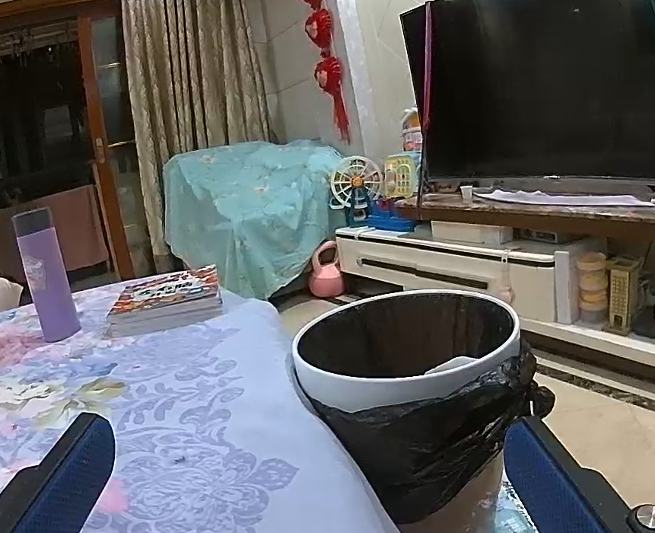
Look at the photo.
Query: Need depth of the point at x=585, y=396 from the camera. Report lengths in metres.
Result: The depth at the point at x=585, y=396 is 1.0 meters.
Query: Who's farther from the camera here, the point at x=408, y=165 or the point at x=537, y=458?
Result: Measured from the camera, the farther of the point at x=408, y=165 and the point at x=537, y=458 is the point at x=408, y=165.
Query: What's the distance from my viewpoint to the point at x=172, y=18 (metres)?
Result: Seen from the camera, the point at x=172, y=18 lies at a depth of 2.6 meters.
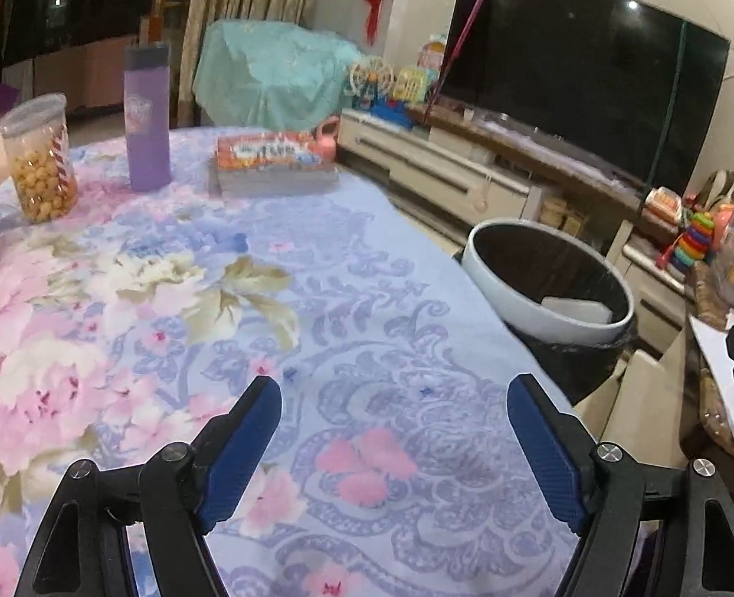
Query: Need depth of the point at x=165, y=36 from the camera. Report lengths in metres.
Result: The depth at the point at x=165, y=36 is 1.8 meters.
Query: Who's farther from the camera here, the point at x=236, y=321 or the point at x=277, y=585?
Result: Measured from the camera, the farther of the point at x=236, y=321 and the point at x=277, y=585 is the point at x=236, y=321.
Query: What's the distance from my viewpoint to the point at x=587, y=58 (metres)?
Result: Seen from the camera, the point at x=587, y=58 lies at a depth of 0.9 meters.
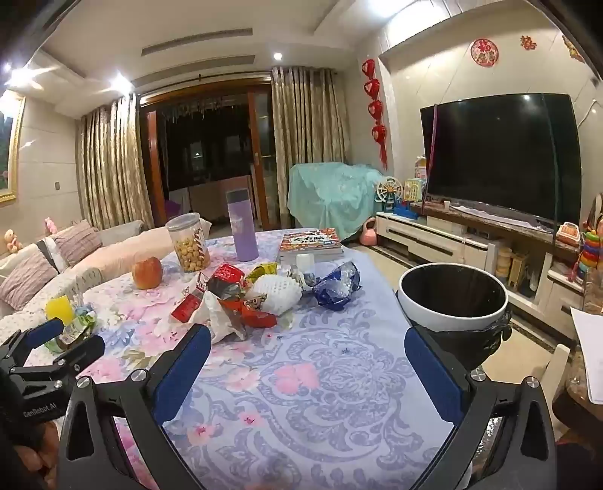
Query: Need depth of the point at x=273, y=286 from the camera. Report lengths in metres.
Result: The depth at the point at x=273, y=286 is 0.3 meters.
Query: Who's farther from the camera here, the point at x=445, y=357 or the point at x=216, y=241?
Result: Measured from the camera, the farther of the point at x=445, y=357 and the point at x=216, y=241 is the point at x=216, y=241.
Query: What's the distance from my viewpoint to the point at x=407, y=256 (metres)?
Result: Seen from the camera, the point at x=407, y=256 lies at a depth of 1.7 meters.
